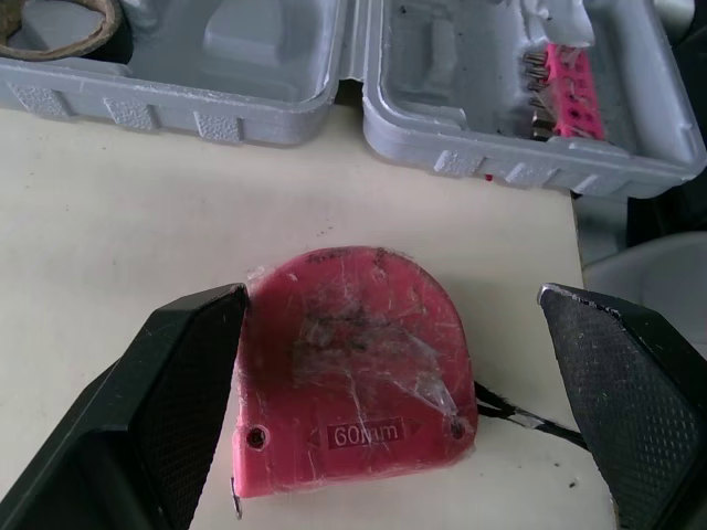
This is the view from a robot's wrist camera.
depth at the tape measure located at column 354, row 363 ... 9.9 centimetres.
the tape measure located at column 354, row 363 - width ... 5.4 centimetres.
